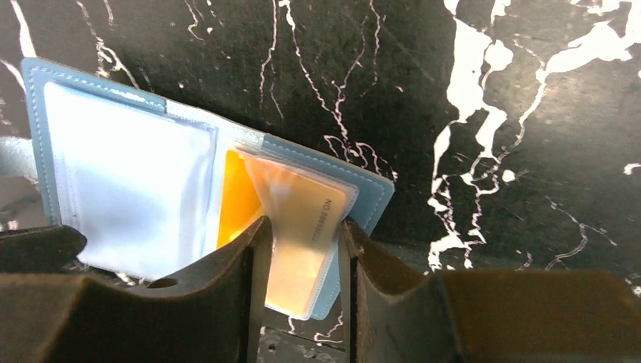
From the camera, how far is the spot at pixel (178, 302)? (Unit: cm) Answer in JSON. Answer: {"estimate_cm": 5.0}
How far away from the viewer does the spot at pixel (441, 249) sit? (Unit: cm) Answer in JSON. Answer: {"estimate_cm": 14.6}
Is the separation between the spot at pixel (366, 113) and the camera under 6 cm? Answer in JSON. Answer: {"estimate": false}
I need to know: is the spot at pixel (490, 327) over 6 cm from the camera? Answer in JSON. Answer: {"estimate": false}
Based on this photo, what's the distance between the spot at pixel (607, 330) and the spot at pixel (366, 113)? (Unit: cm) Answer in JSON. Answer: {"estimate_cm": 10.1}
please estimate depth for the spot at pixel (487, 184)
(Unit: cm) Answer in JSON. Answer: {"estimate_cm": 12.3}
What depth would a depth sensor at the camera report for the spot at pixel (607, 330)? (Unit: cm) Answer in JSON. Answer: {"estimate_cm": 3.0}
